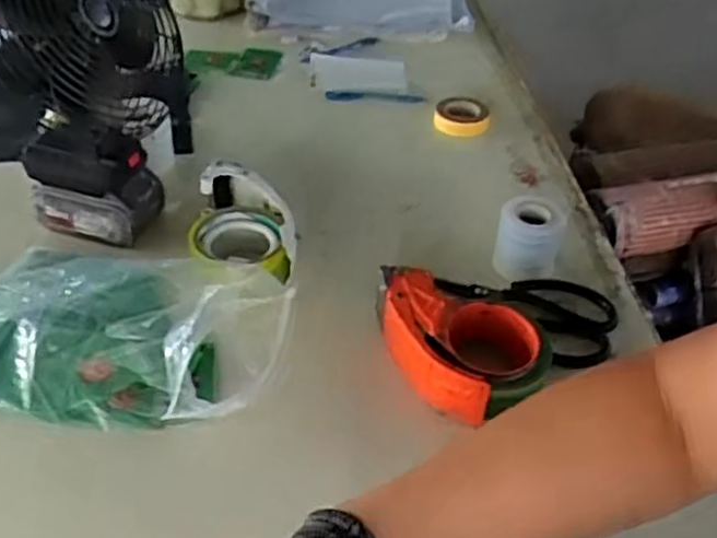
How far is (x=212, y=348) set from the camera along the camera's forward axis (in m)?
0.677

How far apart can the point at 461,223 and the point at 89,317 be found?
0.368 metres

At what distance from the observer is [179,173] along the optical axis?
2.818 ft

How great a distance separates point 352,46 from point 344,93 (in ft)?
0.354

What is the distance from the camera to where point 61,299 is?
650mm

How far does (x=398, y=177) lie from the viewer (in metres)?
0.887

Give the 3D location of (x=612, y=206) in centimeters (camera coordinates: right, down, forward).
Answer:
(32.3, -8.0, 99.4)

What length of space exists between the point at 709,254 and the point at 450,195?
15.05 inches

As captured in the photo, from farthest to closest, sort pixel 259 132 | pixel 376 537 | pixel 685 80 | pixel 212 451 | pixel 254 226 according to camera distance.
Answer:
pixel 685 80 → pixel 259 132 → pixel 254 226 → pixel 212 451 → pixel 376 537

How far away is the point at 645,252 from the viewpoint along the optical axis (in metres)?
1.010

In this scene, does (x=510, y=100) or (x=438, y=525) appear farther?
(x=510, y=100)

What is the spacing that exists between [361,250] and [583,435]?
15.39 inches

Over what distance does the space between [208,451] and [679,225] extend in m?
0.672

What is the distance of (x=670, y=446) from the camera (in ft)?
1.419

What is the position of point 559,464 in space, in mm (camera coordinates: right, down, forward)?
(111, 108, 433)

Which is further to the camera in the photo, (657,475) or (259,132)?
(259,132)

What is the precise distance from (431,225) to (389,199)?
6.3 centimetres

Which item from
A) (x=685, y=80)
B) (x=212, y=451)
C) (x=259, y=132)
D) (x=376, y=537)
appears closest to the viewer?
(x=376, y=537)

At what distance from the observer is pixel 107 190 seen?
0.749m

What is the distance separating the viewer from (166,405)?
0.629 metres

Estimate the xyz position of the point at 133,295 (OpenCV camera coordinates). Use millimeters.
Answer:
(-183, 22, 654)

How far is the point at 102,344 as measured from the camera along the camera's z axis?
25.27 inches
